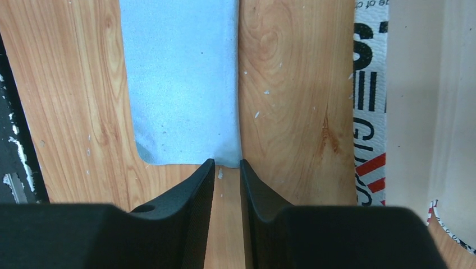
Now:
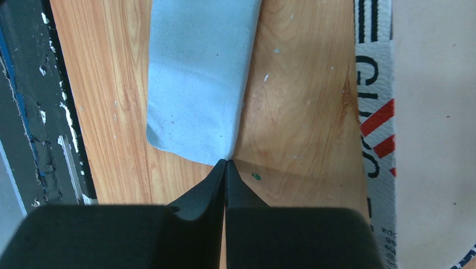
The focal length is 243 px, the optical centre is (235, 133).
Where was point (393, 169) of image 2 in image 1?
[383, 201]
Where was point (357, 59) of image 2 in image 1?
[355, 120]
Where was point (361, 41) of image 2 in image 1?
[360, 108]
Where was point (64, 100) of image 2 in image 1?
[15, 134]
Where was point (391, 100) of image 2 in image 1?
[383, 153]
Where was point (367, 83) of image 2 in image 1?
[364, 139]
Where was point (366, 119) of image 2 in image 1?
[361, 163]
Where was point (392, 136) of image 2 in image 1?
[383, 178]
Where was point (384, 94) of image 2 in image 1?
[378, 149]
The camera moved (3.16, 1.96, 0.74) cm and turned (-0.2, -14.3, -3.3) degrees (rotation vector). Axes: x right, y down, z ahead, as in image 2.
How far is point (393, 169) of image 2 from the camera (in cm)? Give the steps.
In image 1: (383, 201)
Lens distortion: small
With the camera's turn undone = (383, 201) rotated by (0.2, 14.3, 3.3) degrees = (478, 227)
Shift in x = 478 - 393 = 85 px
Pixels from centre = 478 - 235 = 243 px
Depth = (focal length * move right - pixels from centre * move ahead) / shift = (243 * 3.16 - 243 * 0.74) / 85 = (767.88 - 179.82) / 85 = 588.06 / 85 = 6.9 cm
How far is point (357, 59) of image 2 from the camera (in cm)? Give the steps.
In image 1: (355, 120)
Lens distortion: small
With the camera's turn undone = (355, 120) rotated by (0.2, 14.3, 3.3) degrees = (444, 127)
Shift in x = 444 - 357 = 87 px
Pixels from centre = 444 - 235 = 209 px
Depth = (focal length * move right - pixels from centre * move ahead) / shift = (243 * 3.16 - 209 * 0.74) / 87 = (767.88 - 154.66) / 87 = 613.22 / 87 = 7.0 cm
